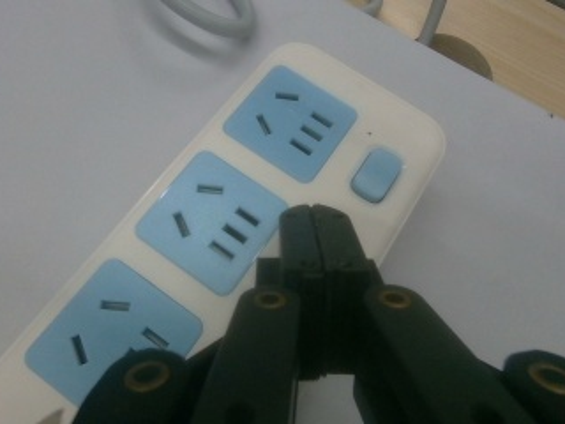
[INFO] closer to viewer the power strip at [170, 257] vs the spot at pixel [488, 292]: the power strip at [170, 257]
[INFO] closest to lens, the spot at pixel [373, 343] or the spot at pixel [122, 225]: the spot at pixel [373, 343]
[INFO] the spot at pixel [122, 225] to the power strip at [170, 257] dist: 1.7 centimetres
